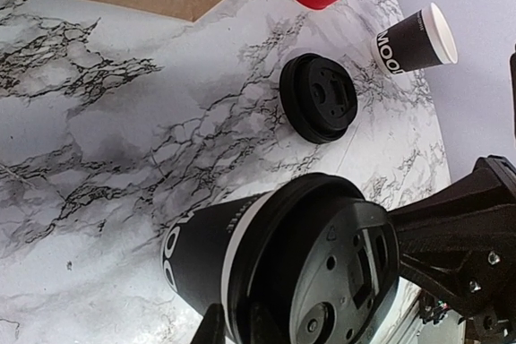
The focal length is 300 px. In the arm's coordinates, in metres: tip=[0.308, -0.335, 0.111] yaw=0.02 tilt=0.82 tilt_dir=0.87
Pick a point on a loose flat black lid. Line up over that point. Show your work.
Loose flat black lid: at (319, 98)
Spot straight below the gripper: (237, 315)
Error right in the image: about 0.151 m
Error up in the image: about 0.130 m
Image right, in the arm's axes = (cos(yaw), sin(yaw)) = (cos(0.02), sin(0.02)) = (1.000, 0.020)
Image up, in the arm's axes = (-sin(yaw), cos(yaw)) = (-0.020, 1.000)
Move = error right * image right + error up * image up = 0.151 * (1.000, 0.020) + 0.130 * (-0.020, 1.000) = (0.148, 0.133) m
New position = tip + move = (0.308, -0.335) + (0.148, 0.133) = (0.456, -0.202) m
Distance to move = sqrt(0.148^2 + 0.133^2) = 0.199 m
Already lined up (within 0.02 m)? 0.199 >= 0.02, so no
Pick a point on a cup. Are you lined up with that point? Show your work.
Cup: at (202, 251)
Spot straight below the gripper: (237, 315)
Error right in the image: about 0.005 m, after correcting for the viewing angle (in raw pixels, the point is left of the landing spot)
Error up in the image: about 0.018 m
Image right, in the arm's axes = (cos(yaw), sin(yaw)) = (cos(0.02), sin(0.02)) = (1.000, 0.020)
Image up, in the arm's axes = (-sin(yaw), cos(yaw)) = (-0.020, 1.000)
Move = error right * image right + error up * image up = 0.005 * (1.000, 0.020) + 0.018 * (-0.020, 1.000) = (0.005, 0.018) m
New position = tip + move = (0.308, -0.335) + (0.005, 0.018) = (0.313, -0.317) m
Distance to move = sqrt(0.005^2 + 0.018^2) = 0.019 m
Lined up (within 0.02 m)? 0.019 < 0.02, so yes
